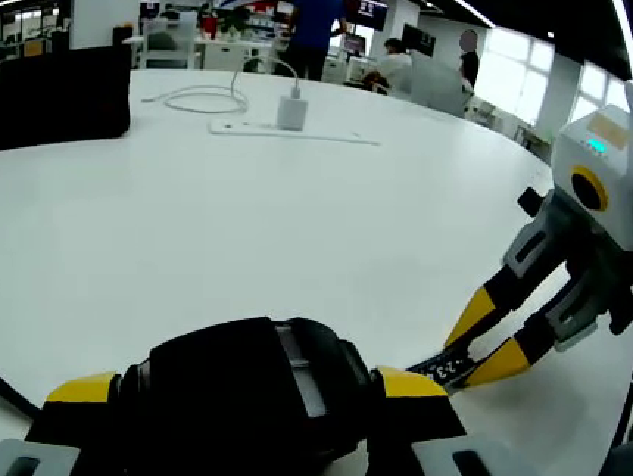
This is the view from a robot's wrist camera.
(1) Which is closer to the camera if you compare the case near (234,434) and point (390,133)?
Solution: the case near (234,434)
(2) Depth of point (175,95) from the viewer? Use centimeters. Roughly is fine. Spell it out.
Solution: fifty-four centimetres
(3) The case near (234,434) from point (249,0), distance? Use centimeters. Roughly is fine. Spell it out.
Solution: six hundred sixty-six centimetres
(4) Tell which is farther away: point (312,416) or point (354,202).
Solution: point (354,202)
